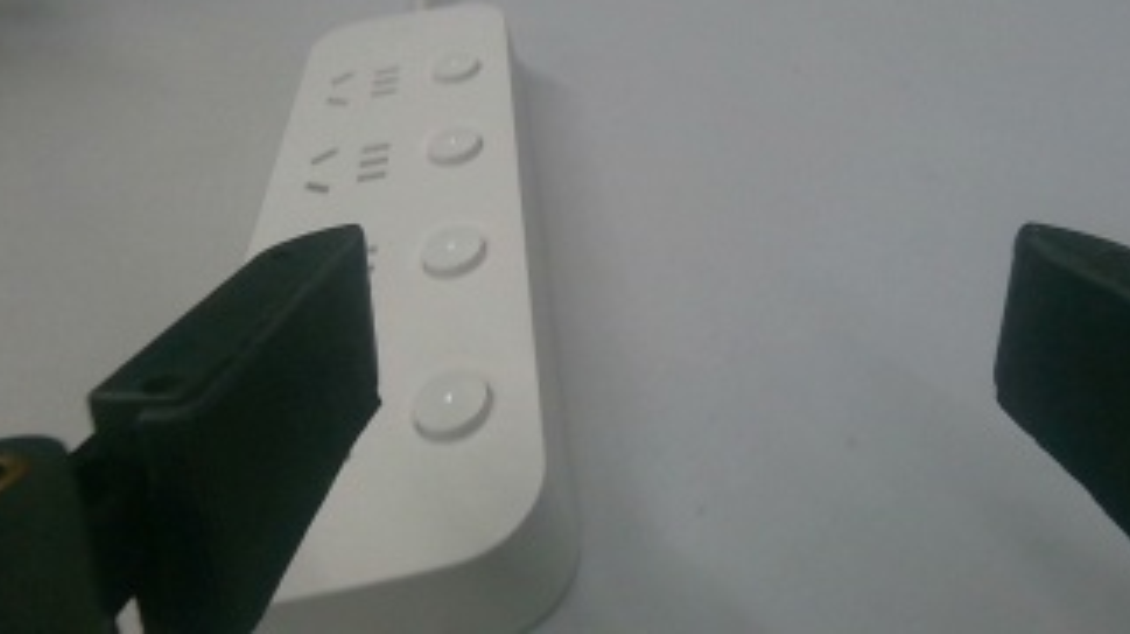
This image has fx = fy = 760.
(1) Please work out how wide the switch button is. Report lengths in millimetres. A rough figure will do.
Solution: 14 mm
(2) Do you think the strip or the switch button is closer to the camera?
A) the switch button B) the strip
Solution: A) the switch button
